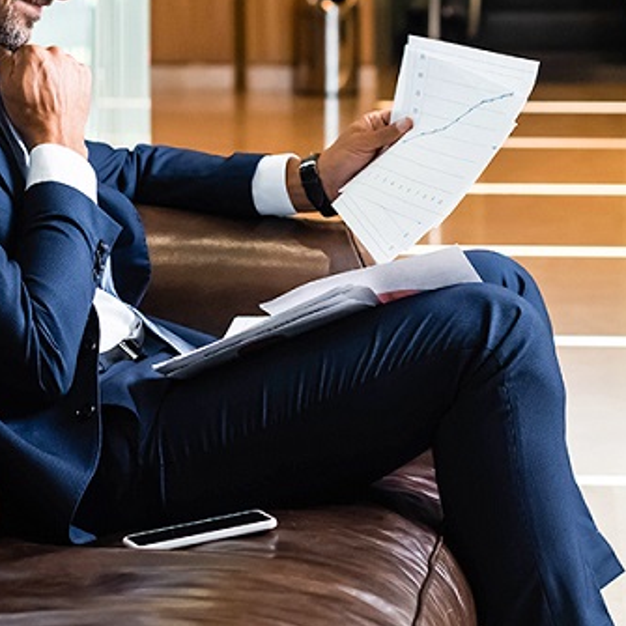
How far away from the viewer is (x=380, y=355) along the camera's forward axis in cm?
450

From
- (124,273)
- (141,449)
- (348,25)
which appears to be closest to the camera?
(141,449)

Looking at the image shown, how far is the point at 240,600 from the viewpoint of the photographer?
12.1 ft

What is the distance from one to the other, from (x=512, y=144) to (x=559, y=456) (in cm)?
1270

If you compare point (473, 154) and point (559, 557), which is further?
point (473, 154)

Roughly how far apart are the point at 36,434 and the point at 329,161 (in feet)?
4.58

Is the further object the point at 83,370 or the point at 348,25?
the point at 348,25

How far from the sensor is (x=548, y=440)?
4.37 meters

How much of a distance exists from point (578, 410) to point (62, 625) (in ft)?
16.4

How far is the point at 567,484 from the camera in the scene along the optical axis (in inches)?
173

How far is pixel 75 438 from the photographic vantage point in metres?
4.46

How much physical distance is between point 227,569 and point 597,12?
21178 mm

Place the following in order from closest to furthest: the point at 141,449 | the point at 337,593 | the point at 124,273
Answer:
1. the point at 337,593
2. the point at 141,449
3. the point at 124,273

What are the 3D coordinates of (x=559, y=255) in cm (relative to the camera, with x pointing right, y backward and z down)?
(80, -1193, -19)

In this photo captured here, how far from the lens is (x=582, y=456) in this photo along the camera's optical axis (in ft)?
25.5

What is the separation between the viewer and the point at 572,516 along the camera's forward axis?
4346mm

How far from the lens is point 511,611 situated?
4.26 m

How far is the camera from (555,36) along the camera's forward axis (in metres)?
24.7

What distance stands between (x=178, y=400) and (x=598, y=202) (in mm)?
9325

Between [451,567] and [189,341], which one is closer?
[451,567]

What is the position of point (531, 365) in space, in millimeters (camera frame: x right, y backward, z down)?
(265, -4428, 63)

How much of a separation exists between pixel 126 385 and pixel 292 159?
1.15 meters

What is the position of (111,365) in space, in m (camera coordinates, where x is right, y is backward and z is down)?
(-0.27, -4.87, 0.07)
